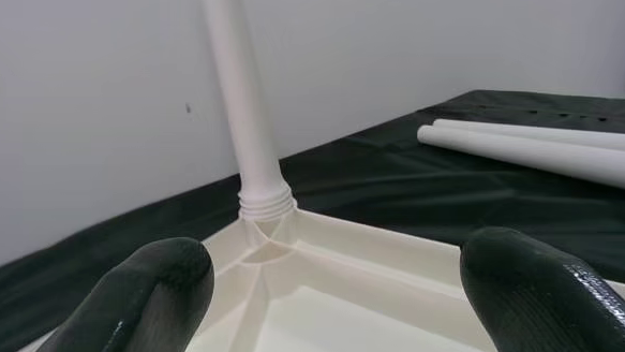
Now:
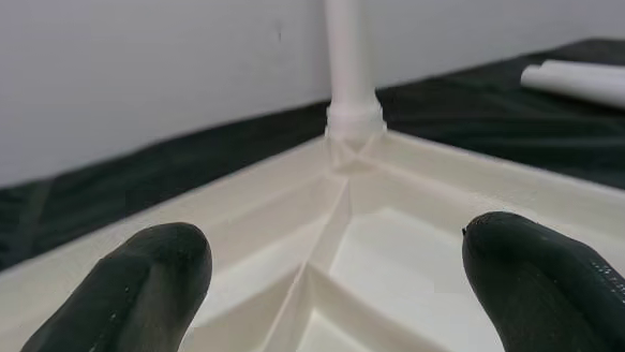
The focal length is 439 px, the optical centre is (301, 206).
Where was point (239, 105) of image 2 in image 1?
[154, 188]
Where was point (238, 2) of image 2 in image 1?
[143, 91]
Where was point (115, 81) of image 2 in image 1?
[19, 179]
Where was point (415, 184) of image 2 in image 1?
[327, 258]
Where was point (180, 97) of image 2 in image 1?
[92, 187]
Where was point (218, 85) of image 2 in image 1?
[130, 171]
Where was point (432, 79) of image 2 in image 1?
[340, 142]
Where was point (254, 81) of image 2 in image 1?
[167, 163]
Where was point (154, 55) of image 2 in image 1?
[61, 149]
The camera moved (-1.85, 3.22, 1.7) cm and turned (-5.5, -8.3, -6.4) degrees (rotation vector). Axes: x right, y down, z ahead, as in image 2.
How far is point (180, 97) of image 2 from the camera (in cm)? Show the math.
Same point in image 1: (92, 187)
Lens distortion: small
Without the rotation = (92, 187) rotated by (5.5, 8.3, 6.4) degrees = (169, 128)
Shift in y = 128 - 97 = 31 px
Pixels from centre = 128 - 206 = -78 px
Depth = (focal length × move down - pixels from centre × move ahead) / shift = (439 × 3.22 - (-78) × 1.7) / 31 = (1413.58 - (-132.6)) / 31 = 1546.18 / 31 = 49.9 cm
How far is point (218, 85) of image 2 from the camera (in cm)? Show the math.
Same point in image 1: (130, 171)
Lens distortion: small
Without the rotation = (130, 171) rotated by (5.5, 8.3, 6.4) degrees = (205, 116)
Shift in y = 116 - 85 = 31 px
Pixels from centre = 116 - 206 = -90 px
Depth = (focal length × move down - pixels from centre × move ahead) / shift = (439 × 3.22 - (-90) × 1.7) / 31 = (1413.58 - (-153)) / 31 = 1566.58 / 31 = 50.5 cm
